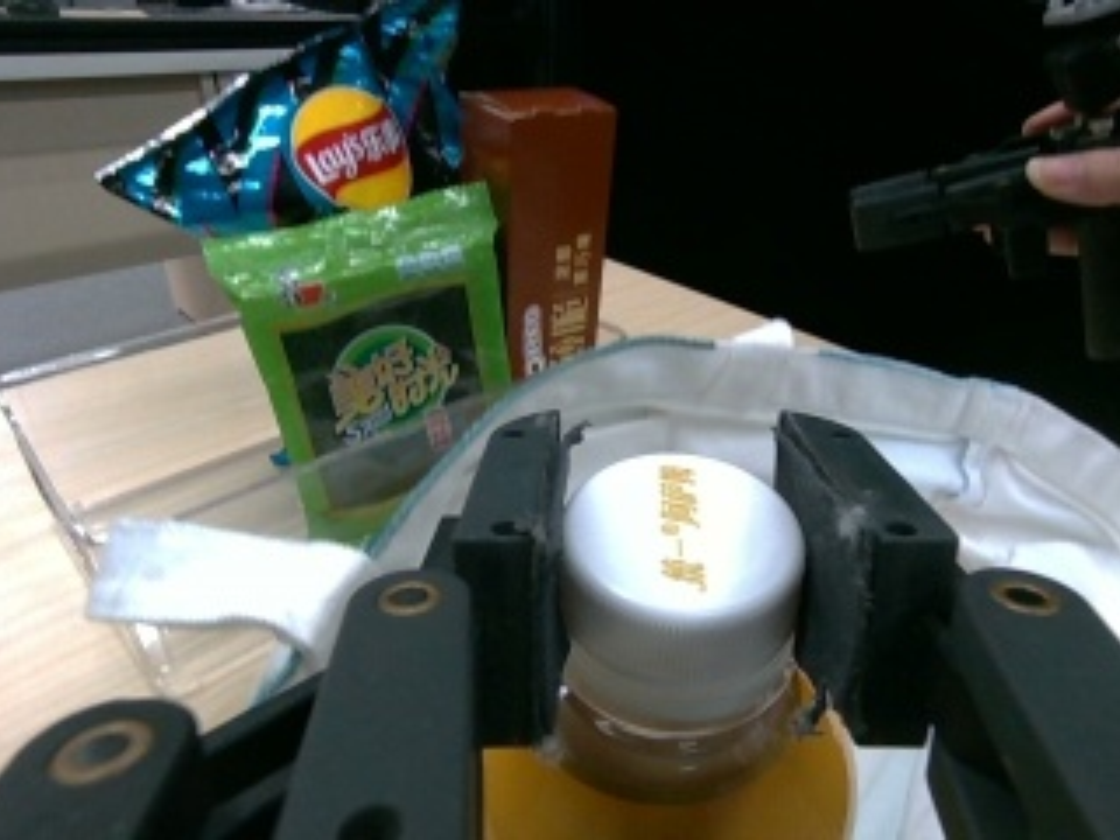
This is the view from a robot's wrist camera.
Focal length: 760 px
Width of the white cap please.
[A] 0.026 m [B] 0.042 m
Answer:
A
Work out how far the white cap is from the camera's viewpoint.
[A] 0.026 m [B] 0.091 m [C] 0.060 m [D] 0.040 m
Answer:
B
